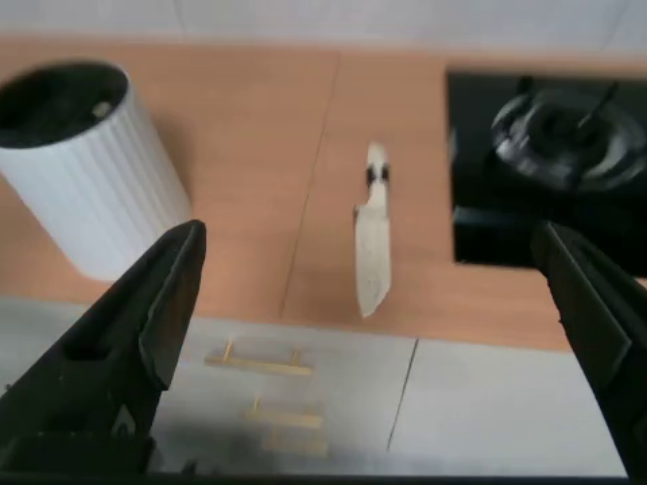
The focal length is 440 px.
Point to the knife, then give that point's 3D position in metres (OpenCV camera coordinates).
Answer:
[374, 249], at (0.059, 0.009, 0.508)

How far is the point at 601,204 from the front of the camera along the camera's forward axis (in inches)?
21.25

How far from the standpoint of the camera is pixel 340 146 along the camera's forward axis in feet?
2.067

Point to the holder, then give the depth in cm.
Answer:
(78, 169), 39.1 cm

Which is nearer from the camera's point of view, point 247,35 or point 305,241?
point 305,241

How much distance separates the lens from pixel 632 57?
72.4cm

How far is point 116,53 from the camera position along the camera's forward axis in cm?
80.9

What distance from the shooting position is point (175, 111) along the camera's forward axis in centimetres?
69.9

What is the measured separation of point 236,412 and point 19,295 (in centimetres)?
45.2

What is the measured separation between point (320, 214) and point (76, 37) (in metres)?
0.659

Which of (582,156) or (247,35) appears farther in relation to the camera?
(247,35)

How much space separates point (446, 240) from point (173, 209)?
324 mm

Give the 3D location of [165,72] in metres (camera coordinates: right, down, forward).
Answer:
(-0.271, -0.293, 0.764)

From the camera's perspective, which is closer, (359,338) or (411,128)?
(359,338)

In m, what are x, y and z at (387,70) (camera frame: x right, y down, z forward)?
(0.107, -0.285, 0.727)

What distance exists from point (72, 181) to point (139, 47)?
533 mm

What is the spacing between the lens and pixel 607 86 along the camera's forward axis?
65.9cm

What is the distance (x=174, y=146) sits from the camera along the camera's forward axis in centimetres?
64.8

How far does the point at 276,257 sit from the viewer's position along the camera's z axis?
528 millimetres
